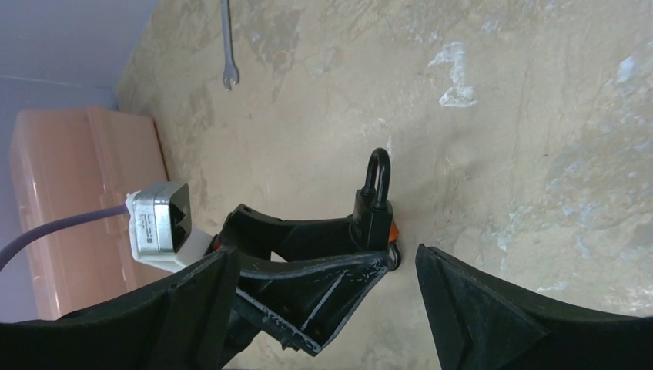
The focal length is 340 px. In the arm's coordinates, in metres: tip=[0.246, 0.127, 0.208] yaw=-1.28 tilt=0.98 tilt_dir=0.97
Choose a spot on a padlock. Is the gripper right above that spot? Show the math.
Padlock: at (375, 204)
Spot straight below the gripper: (482, 201)
Error right in the image ~ -0.040 m
Error up in the image ~ 0.005 m
Image right, in the arm's axes = (cos(yaw), sin(yaw)) = (cos(-1.28), sin(-1.28)) = (0.287, -0.958)
Image up, in the arm's axes = (-sin(yaw), cos(yaw)) = (0.958, 0.287)
Move = error right * image right + error up * image up = -0.040 * (0.287, -0.958) + 0.005 * (0.958, 0.287) = (-0.007, 0.040) m
Target = tip + move = (0.246, 0.127) + (-0.007, 0.040) = (0.239, 0.167) m
Length of the move = sqrt((-0.007)**2 + 0.040**2) = 0.041 m
Lined up (within 0.02 m)? 0.041 >= 0.02, so no
